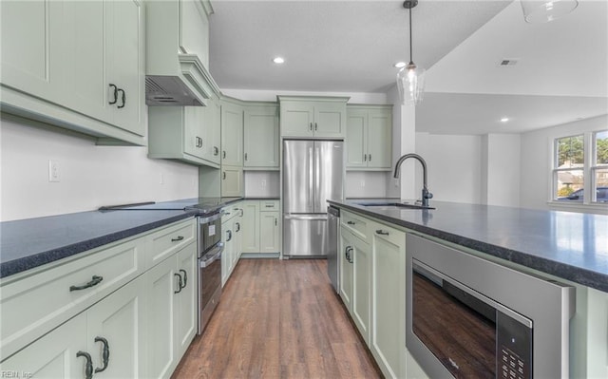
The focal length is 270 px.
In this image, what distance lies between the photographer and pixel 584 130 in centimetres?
609

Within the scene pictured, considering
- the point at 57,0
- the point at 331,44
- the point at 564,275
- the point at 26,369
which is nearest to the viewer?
the point at 564,275

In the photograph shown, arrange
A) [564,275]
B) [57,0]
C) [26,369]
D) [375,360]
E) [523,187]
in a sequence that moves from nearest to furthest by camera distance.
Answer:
[564,275] → [26,369] → [57,0] → [375,360] → [523,187]

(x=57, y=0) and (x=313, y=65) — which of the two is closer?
(x=57, y=0)

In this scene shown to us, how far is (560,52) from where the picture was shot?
11.7ft

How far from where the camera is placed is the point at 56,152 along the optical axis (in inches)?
55.4

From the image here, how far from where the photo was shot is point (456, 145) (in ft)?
25.2

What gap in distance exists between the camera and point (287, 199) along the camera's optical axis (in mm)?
4012

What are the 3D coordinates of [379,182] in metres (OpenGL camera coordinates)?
(1.31, 0.12, -4.71)

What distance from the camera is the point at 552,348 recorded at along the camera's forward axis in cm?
53

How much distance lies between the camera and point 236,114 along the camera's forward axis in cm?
411

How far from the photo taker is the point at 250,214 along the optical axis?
4078 millimetres

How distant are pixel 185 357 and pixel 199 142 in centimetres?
203

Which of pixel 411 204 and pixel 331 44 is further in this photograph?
pixel 331 44

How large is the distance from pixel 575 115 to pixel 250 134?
22.3ft

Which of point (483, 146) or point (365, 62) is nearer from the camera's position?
point (365, 62)

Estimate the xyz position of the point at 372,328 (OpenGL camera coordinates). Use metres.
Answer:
(0.40, -0.81, -1.58)

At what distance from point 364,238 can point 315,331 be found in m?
0.83

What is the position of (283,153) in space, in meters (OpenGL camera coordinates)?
(-0.30, 0.53, -4.00)

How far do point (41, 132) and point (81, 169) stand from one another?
1.00ft

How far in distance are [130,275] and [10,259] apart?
49 centimetres

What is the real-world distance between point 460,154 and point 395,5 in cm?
659

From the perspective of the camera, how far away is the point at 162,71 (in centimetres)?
173
